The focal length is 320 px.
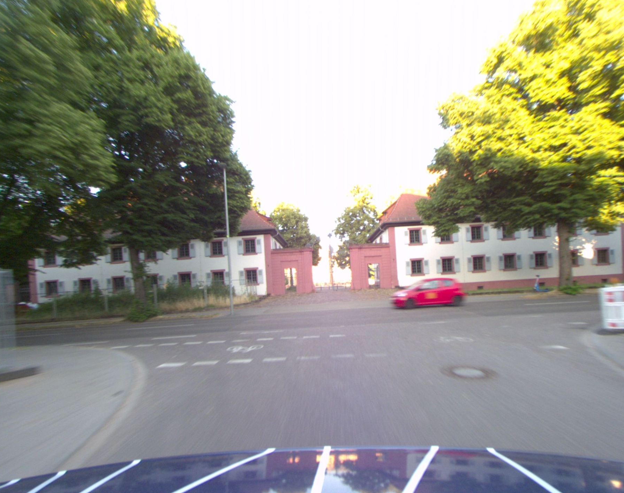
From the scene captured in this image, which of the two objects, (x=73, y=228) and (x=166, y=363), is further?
(x=73, y=228)

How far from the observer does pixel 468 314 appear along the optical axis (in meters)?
12.7

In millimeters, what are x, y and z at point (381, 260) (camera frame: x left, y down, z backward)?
(-6891, 1391, -30975)

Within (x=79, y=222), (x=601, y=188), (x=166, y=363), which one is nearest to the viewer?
(x=166, y=363)

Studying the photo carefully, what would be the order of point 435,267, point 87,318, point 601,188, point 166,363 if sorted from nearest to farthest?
point 166,363
point 601,188
point 87,318
point 435,267

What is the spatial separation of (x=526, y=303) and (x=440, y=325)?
323 inches

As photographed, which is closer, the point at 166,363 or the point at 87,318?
the point at 166,363

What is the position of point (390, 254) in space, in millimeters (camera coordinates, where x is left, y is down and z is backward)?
(-7779, 785, -30733)

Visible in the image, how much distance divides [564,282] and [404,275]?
552 inches

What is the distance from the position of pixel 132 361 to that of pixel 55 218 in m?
21.4

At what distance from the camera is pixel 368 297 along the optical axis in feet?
81.0

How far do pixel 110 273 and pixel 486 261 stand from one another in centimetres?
3648

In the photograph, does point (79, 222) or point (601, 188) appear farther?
point (79, 222)

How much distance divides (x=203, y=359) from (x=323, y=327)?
5.08 m

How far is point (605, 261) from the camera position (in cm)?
2988

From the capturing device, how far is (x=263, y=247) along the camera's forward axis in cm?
3126

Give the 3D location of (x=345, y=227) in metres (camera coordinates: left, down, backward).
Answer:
(-5.23, -2.76, -48.99)

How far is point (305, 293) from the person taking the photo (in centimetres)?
3044

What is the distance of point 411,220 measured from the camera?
30.7 metres

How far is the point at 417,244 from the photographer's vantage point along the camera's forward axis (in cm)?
3085

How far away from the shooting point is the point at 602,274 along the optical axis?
1163 inches

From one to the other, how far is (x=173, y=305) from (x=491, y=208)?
2248 centimetres

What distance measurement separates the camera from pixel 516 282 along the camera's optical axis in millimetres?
29779
